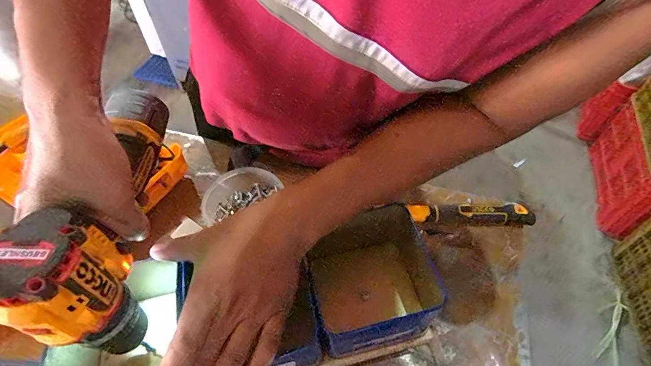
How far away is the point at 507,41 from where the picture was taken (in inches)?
8.94

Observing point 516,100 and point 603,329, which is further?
point 603,329

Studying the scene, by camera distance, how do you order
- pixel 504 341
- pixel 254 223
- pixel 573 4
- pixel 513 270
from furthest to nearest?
pixel 513 270, pixel 504 341, pixel 254 223, pixel 573 4

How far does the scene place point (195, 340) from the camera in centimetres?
25.0

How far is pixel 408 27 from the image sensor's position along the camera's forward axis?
22.9 cm

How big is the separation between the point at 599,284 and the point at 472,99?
1451 mm

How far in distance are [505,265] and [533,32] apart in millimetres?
392

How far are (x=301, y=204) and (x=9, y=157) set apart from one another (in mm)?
595

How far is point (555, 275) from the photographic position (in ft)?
4.68

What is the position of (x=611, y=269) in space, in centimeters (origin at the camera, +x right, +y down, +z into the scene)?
(110.6, 33.3, 135.5)

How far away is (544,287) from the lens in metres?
1.40

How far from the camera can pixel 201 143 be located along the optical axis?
0.69 metres

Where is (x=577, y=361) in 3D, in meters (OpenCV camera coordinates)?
(0.862, 0.609, 1.198)

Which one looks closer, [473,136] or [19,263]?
[19,263]

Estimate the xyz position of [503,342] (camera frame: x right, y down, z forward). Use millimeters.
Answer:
(227, 203, 447)

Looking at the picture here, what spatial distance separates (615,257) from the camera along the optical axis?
1.36 metres

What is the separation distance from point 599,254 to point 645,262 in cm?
16.5

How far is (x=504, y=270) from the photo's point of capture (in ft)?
1.69

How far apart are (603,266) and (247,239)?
1615 mm

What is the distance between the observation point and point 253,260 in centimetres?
28.6

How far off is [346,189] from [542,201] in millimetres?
1570

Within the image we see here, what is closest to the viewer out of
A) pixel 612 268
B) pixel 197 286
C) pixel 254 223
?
pixel 197 286
